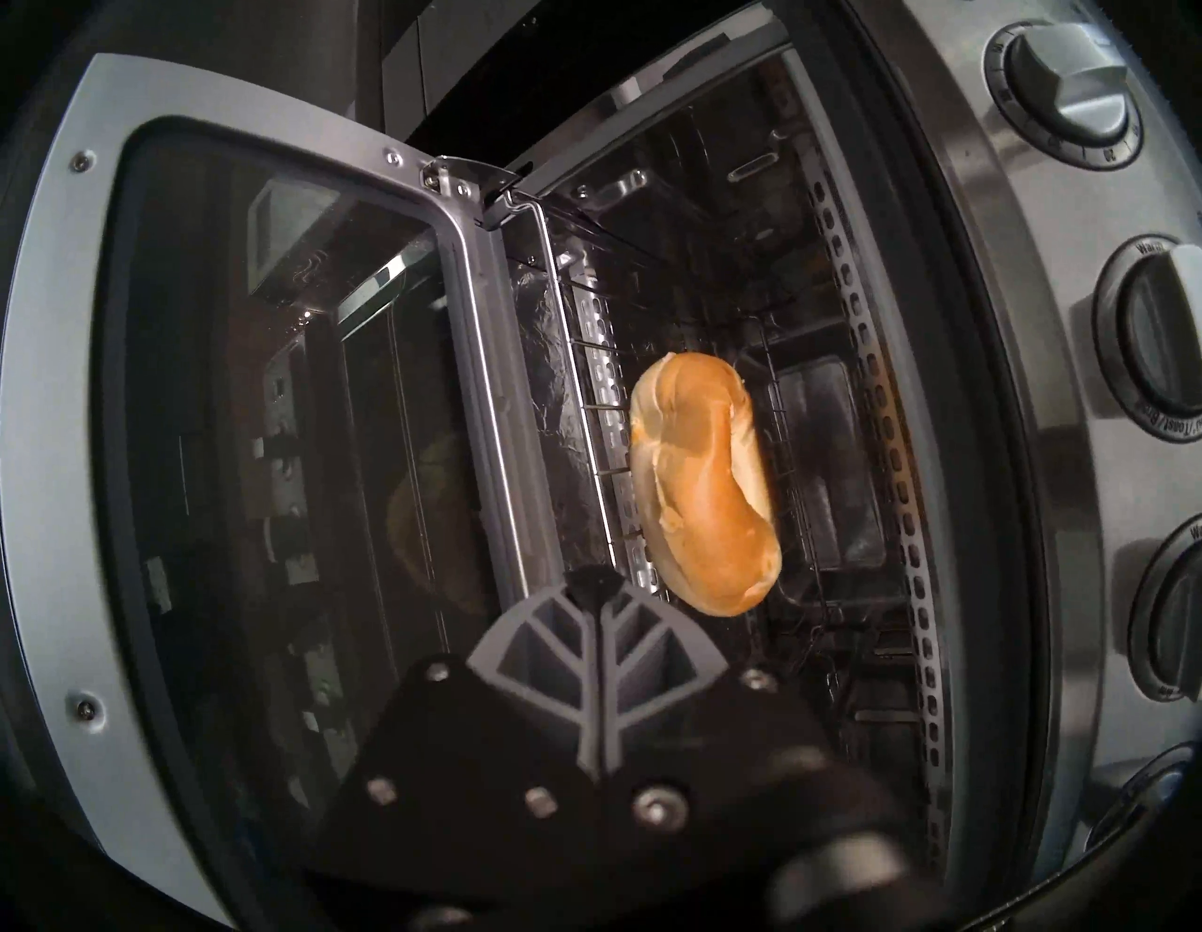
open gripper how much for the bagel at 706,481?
About 55 mm.
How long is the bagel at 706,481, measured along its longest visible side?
About 107 mm.
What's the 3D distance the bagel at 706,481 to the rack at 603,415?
About 132 mm.
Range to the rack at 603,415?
About 278 mm.
